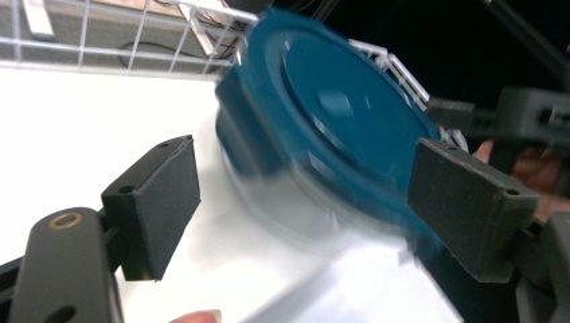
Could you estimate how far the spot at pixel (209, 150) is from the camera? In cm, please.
42.4 centimetres
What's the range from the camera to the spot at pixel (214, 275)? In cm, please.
32.6 centimetres
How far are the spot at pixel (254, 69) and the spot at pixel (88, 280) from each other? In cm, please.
9.7 centimetres
